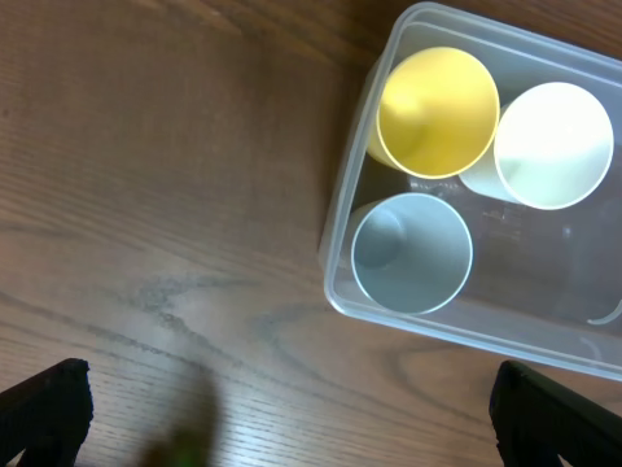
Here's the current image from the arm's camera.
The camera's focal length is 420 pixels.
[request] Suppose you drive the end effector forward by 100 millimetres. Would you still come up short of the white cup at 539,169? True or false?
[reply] True
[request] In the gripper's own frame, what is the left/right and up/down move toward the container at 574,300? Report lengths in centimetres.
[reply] 25.3 right and 14.1 down
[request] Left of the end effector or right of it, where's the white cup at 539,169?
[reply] right
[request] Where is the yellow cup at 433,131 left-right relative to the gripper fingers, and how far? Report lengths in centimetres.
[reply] 11.5 right
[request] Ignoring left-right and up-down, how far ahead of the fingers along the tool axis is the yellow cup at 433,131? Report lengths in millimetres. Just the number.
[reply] 259
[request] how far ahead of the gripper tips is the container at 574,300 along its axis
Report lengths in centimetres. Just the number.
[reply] 23.3
